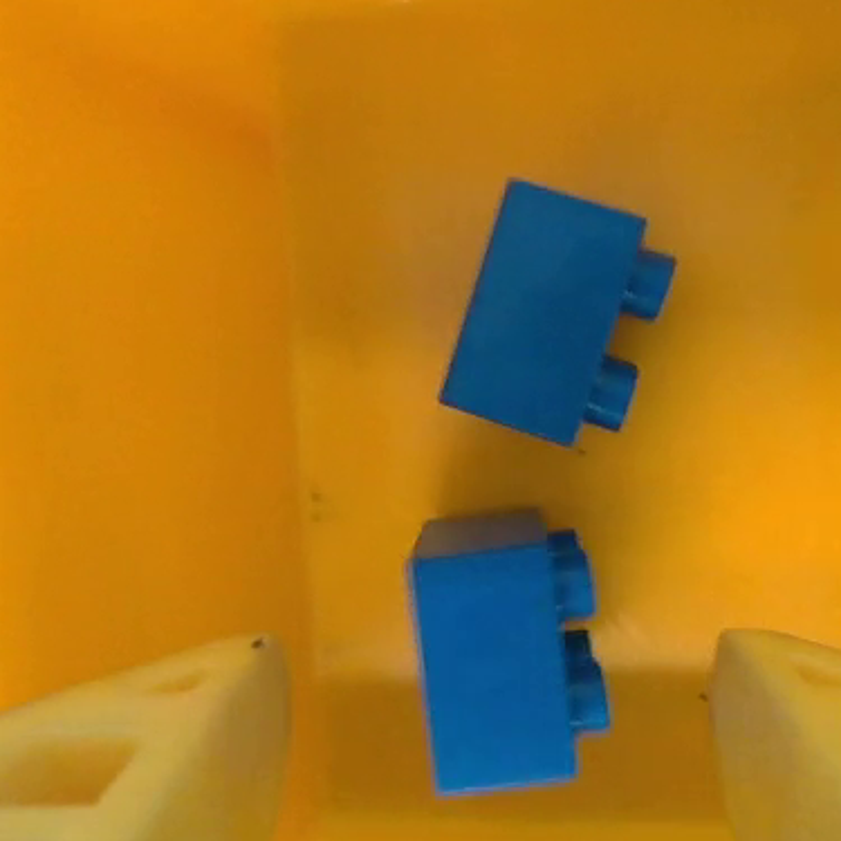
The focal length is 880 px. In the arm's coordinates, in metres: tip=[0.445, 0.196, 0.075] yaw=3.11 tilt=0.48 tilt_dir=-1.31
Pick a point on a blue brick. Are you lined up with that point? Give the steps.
Blue brick: at (570, 265)
Spot straight below the gripper: (522, 615)
Offset right in the image ≈ 0.007 m
Offset up in the image ≈ 0.045 m
Image right, in the arm's axes = (cos(yaw), sin(yaw)) = (cos(3.11), sin(3.11)) = (-1.000, 0.032)
Image up, in the arm's axes = (-sin(yaw), cos(yaw)) = (-0.032, -1.000)
Move = offset right × image right + offset up × image up = 0.007 × (-1.000, 0.032) + 0.045 × (-0.032, -1.000) = (-0.008, -0.045) m
Goal = tip + move = (0.445, 0.196) + (-0.008, -0.045) = (0.437, 0.151) m
Length of the move = √((-0.008)² + (-0.045)²) = 0.046 m
Lined up (within 0.02 m)? 0.046 ≥ 0.02, so no
